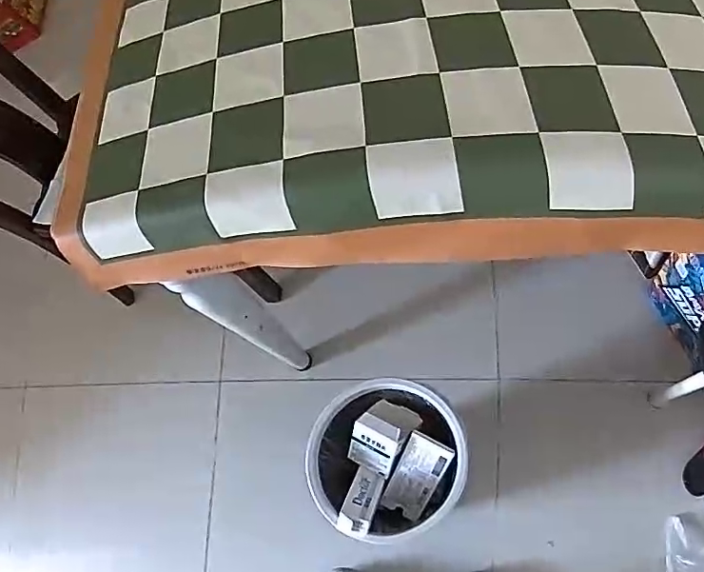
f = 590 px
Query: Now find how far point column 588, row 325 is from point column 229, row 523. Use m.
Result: 0.859
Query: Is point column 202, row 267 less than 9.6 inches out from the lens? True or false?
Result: False
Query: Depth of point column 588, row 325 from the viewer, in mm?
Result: 1139
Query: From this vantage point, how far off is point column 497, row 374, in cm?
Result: 114.1
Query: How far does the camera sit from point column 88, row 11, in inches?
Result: 76.8
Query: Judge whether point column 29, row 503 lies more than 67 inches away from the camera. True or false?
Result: False
